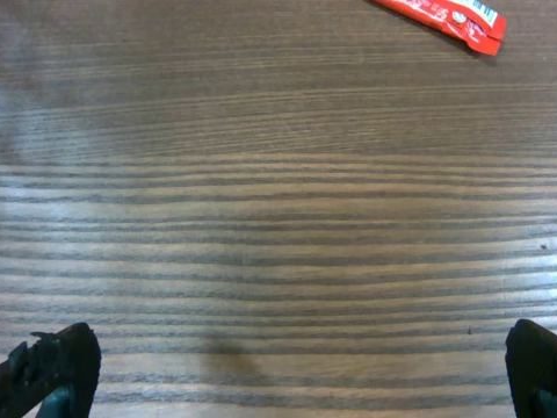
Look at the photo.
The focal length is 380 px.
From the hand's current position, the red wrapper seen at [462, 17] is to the right.
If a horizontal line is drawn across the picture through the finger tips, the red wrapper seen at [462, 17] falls above it.
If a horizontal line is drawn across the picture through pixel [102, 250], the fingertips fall below it.
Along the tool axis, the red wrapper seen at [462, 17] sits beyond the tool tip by 16 cm.
